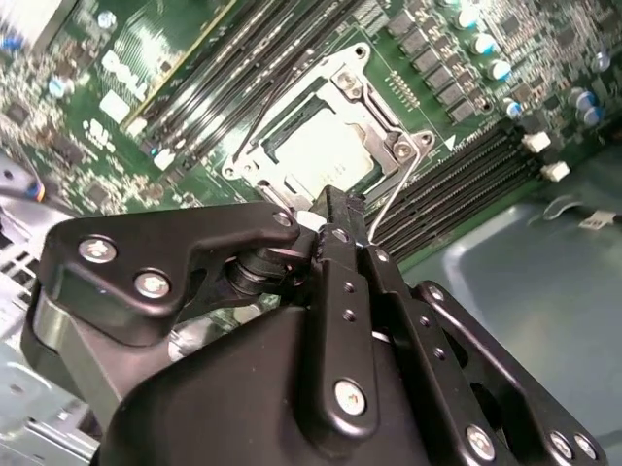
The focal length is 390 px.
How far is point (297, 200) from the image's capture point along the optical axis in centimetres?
21.9

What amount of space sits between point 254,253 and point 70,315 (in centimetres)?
4.8

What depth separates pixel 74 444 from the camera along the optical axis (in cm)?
22.8

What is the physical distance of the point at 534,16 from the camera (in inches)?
6.77

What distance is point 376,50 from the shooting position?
18.4cm

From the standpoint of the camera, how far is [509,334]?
167 millimetres

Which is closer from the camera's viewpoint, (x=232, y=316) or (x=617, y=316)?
(x=617, y=316)

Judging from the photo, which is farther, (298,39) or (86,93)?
(86,93)

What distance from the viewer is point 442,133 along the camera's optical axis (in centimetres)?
20.1

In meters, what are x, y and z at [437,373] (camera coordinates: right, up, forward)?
(0.026, -0.029, 0.078)

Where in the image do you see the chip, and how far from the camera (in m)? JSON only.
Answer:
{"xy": [326, 156], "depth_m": 0.204}

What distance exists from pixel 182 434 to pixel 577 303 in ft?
0.538

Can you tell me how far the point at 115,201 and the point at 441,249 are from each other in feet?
0.663

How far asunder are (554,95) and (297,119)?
0.127m

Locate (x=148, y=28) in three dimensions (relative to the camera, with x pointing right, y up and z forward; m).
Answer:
(-0.079, 0.099, 0.187)

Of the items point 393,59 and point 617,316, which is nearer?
point 617,316

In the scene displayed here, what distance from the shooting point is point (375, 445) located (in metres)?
0.065

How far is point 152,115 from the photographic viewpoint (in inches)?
7.72
